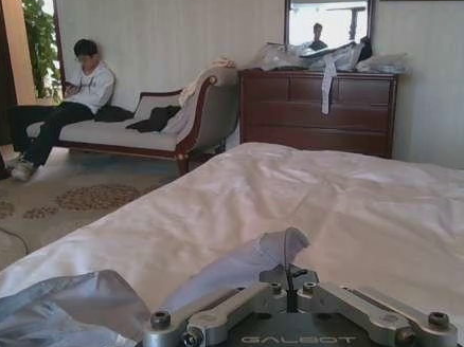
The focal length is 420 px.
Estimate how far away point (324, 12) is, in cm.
327.6
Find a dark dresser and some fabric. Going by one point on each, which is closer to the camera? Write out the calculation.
Dark dresser: pixel (282, 114), depth: about 314.5 cm
Fabric: pixel (95, 86), depth: about 400.1 cm
Compare the depths: 314.5 < 400.1
Closer: dark dresser
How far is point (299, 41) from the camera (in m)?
3.397
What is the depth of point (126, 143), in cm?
338.7
